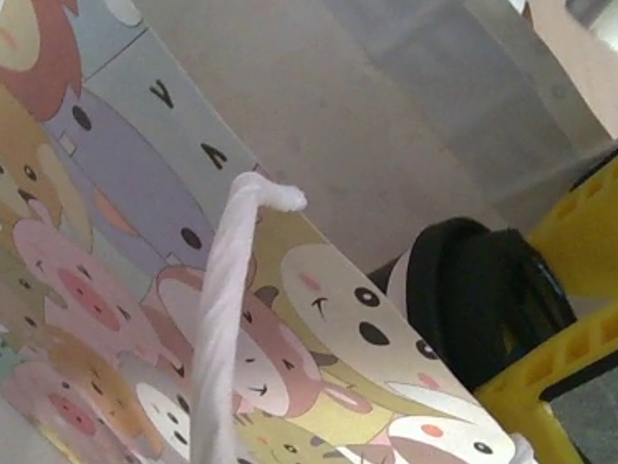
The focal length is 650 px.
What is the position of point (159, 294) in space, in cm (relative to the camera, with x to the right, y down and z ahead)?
(-4.2, 1.8, 18.4)

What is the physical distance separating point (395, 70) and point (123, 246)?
0.377ft

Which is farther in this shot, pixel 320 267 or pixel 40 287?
pixel 40 287

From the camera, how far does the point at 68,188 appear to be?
173 mm

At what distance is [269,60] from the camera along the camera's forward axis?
0.259 metres

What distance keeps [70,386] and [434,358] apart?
186 millimetres

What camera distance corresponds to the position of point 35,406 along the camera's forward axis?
30.6 cm

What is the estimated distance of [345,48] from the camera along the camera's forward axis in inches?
9.38

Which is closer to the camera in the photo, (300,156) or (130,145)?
(130,145)

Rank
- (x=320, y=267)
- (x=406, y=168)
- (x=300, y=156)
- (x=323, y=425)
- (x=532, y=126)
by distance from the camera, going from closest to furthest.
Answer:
(x=320, y=267) < (x=323, y=425) < (x=532, y=126) < (x=406, y=168) < (x=300, y=156)

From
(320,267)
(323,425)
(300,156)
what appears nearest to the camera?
(320,267)

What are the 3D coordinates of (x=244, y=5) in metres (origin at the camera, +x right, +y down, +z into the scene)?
(-0.024, -0.084, 0.248)

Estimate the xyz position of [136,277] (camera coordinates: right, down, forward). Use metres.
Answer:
(-0.050, 0.013, 0.186)

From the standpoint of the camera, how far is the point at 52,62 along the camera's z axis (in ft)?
0.467

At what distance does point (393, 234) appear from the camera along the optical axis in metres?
0.279

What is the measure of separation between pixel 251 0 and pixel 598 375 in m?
0.178

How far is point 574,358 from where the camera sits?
0.517 feet

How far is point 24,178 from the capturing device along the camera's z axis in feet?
0.597

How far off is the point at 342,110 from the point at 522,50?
2.87 inches

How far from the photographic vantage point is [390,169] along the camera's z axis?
26.0 cm

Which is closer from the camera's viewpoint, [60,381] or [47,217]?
[47,217]

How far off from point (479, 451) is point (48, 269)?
0.146 metres

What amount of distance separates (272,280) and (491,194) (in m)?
0.129
